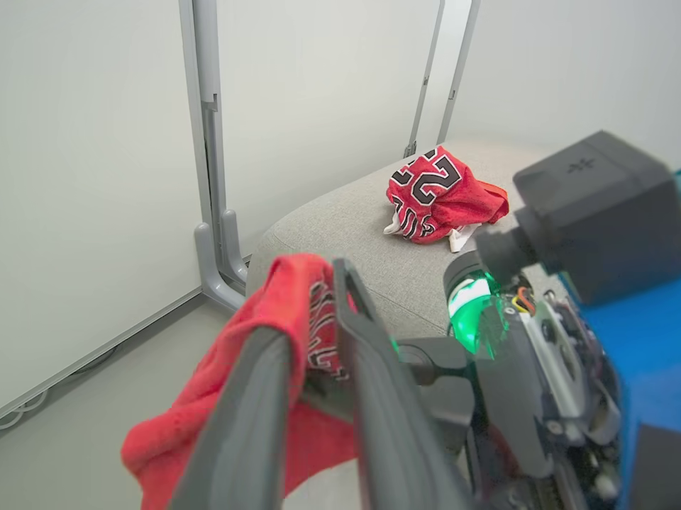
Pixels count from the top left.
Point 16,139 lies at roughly 41.8 cm from the camera.
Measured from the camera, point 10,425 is 57.8 cm away.
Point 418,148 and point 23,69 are 139.3 cm apart.
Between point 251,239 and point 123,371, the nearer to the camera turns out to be point 123,371.
